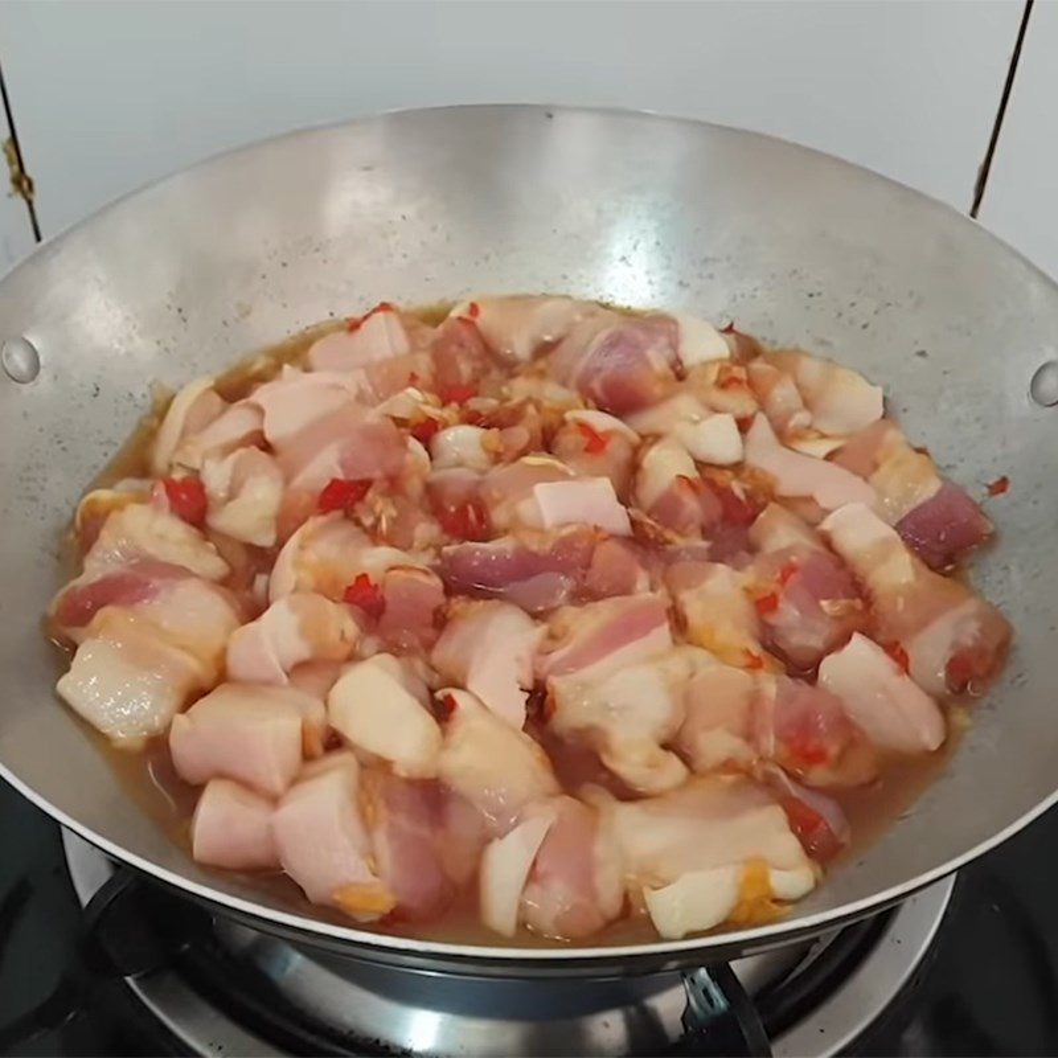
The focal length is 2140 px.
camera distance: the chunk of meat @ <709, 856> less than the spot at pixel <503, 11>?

Yes.

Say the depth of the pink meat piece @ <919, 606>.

~697 mm.

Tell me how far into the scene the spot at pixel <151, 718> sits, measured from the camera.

~655 mm.

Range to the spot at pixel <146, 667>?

~662 mm.

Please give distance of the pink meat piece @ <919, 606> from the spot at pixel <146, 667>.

~249 mm.

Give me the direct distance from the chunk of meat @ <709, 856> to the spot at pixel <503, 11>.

~338 mm.

